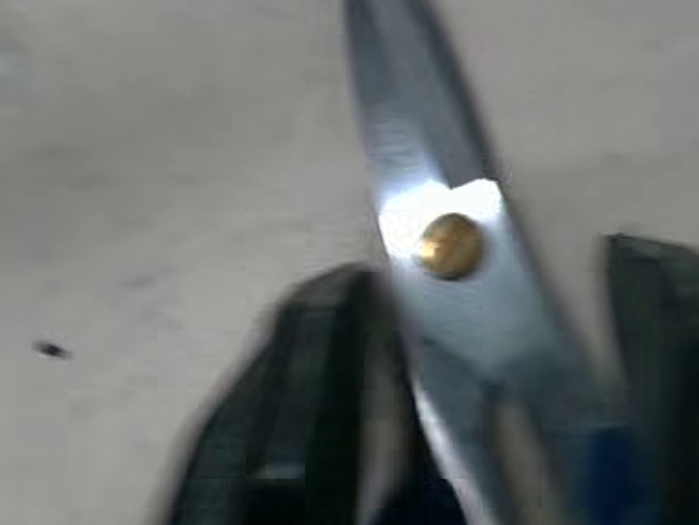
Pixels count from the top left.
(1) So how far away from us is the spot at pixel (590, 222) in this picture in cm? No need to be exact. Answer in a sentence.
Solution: Its depth is about 10 cm.
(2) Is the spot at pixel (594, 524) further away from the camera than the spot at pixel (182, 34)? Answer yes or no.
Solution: No.
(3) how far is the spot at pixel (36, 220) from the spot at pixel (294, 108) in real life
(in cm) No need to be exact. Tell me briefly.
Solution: About 4 cm, straight-line.
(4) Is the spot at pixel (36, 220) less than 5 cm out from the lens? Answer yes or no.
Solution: No.
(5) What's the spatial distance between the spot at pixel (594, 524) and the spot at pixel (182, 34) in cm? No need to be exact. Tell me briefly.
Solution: About 10 cm apart.
